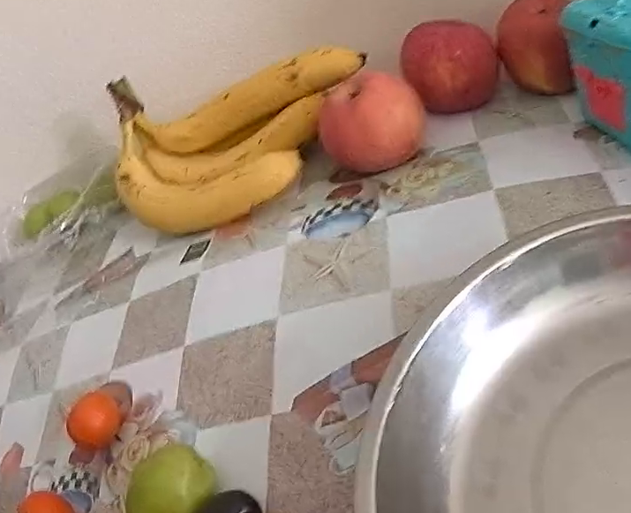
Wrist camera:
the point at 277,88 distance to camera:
16.2 inches
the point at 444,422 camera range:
8.2 inches
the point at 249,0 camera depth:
17.4 inches
